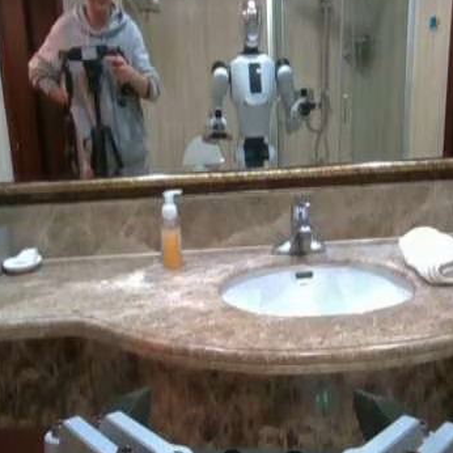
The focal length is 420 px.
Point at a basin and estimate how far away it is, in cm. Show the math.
Position in the image: (316, 291)
Edges: (220, 289), (411, 289)
Size in pixels = 411 - 220 = 191 px
Actual size ≈ 36.8 cm
Distance from the camera = focal length · actual size / size in pixels = 420 · 36.8 / 191 = 80.9 cm
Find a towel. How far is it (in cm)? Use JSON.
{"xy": [437, 257], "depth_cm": 78.2}
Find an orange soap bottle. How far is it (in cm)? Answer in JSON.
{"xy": [170, 232], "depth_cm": 92.2}
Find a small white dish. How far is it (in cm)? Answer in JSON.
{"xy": [22, 259], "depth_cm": 96.1}
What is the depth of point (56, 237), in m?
1.017
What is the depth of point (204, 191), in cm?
100.4
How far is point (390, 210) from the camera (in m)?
1.022
